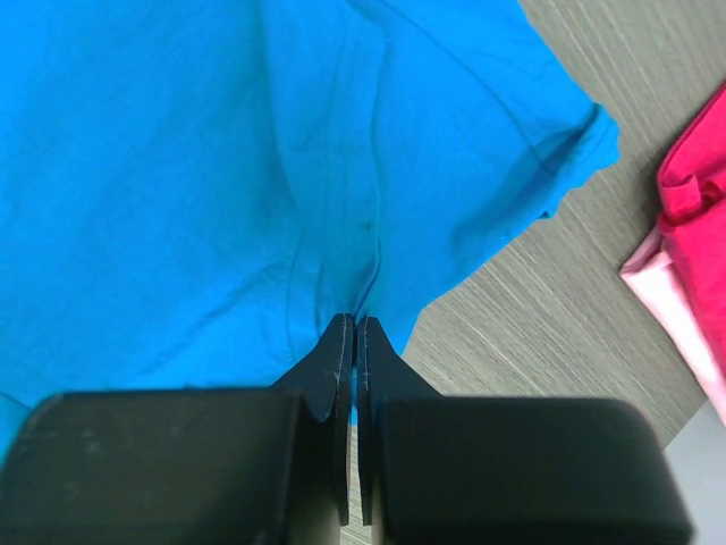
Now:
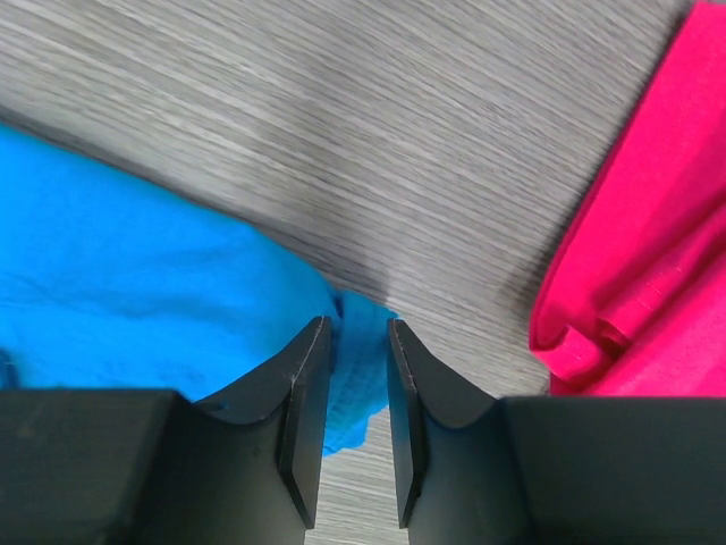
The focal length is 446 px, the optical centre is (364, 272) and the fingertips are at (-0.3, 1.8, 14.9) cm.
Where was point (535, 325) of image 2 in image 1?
[662, 176]
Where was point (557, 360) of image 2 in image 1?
[677, 197]
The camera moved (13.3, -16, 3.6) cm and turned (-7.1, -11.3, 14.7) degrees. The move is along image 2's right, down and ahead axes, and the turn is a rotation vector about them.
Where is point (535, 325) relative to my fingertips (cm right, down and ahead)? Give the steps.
In image 1: (662, 176)
Lens distortion: small
With the camera's turn undone = (662, 176) rotated by (7.1, 11.3, -14.7) degrees = (778, -10)
Shift in y = -10 - 325 = -335 px
Pixels from centre = -10 - 272 = -282 px
Depth = (focal length × move down - pixels from centre × move ahead) / shift = (446 × (-16) - (-282) × 3.6) / (-335) = (-7136 - (-1015.2)) / (-335) = -6120.8 / (-335) = 18.3 cm
Right of the camera = (x - centre x) × depth / focal length = (535 - 364) × 18.3 / 446 = 7.0 cm
Down from the camera = (y - centre y) × depth / focal length = (325 - 272) × 18.3 / 446 = 2.2 cm
From the fingertips = (right, down, depth) - fingertips = (7.0, 2.2, 18.3) - (-0.3, 1.8, 14.9) = (7.3, 0.4, 3.4) cm
If I closed now, would that point be between the fingertips? no
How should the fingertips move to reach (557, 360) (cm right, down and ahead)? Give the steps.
In image 1: (677, 197)
Lens distortion: small
With the camera's turn undone = (677, 197) rotated by (7.1, 11.3, -14.7) degrees = (804, 10)
Shift in y = 10 - 360 = -350 px
Pixels from centre = 10 - 272 = -262 px
Depth = (focal length × move down - pixels from centre × move ahead) / shift = (446 × (-16) - (-262) × 3.6) / (-350) = (-7136 - (-943.2)) / (-350) = -6192.8 / (-350) = 17.7 cm
Right of the camera = (x - centre x) × depth / focal length = (557 - 364) × 17.7 / 446 = 7.7 cm
Down from the camera = (y - centre y) × depth / focal length = (360 - 272) × 17.7 / 446 = 3.5 cm
From the fingertips = (right, down, depth) - fingertips = (7.7, 3.5, 17.7) - (-0.3, 1.8, 14.9) = (8.0, 1.7, 2.8) cm
If I closed now, would that point be between the fingertips? no
